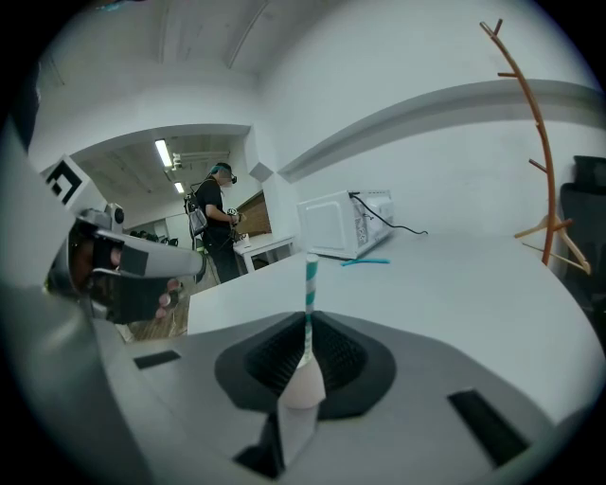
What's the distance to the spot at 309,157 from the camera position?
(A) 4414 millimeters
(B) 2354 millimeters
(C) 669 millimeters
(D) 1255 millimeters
D
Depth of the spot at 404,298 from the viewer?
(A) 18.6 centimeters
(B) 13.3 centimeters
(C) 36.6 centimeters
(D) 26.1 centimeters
D
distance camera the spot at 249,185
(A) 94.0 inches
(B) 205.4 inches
A
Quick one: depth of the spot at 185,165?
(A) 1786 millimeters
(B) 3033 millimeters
B
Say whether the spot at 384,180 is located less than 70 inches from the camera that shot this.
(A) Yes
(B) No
A
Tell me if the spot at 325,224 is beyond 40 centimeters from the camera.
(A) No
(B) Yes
B
